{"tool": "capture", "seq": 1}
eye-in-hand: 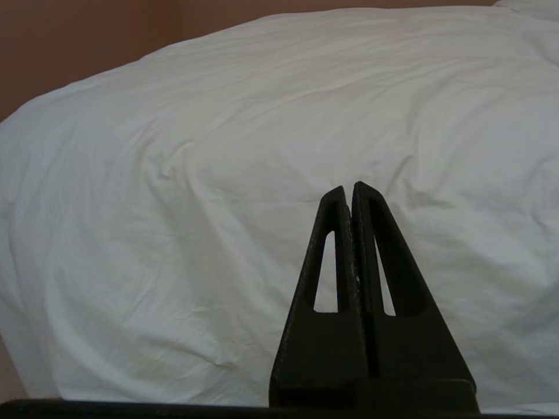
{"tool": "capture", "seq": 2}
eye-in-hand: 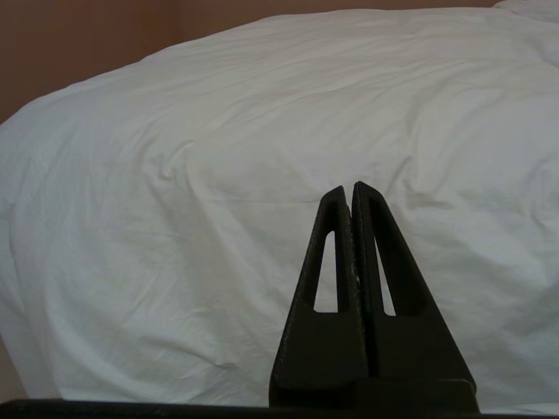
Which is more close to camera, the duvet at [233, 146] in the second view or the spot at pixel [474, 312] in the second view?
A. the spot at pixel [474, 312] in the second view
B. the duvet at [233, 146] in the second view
A. the spot at pixel [474, 312] in the second view
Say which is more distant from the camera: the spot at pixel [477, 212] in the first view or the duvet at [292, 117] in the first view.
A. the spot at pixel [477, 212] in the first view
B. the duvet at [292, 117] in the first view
B. the duvet at [292, 117] in the first view
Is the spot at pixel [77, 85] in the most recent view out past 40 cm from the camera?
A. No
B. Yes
B. Yes
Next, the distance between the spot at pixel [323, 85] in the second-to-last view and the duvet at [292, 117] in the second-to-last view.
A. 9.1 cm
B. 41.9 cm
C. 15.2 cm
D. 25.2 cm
C. 15.2 cm
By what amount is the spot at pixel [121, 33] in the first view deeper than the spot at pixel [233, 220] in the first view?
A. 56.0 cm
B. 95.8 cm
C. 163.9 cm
C. 163.9 cm
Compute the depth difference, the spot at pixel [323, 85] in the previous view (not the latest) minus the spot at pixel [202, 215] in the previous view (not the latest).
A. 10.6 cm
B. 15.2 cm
B. 15.2 cm
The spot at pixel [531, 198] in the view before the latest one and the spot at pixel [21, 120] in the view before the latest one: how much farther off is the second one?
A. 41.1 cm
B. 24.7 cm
B. 24.7 cm
